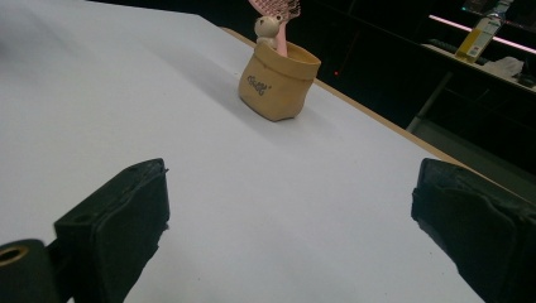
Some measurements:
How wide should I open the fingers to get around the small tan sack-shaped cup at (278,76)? Approx. 0.075 m
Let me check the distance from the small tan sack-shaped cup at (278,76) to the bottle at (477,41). Approx. 1.169 m
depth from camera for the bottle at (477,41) Approx. 1.067 m
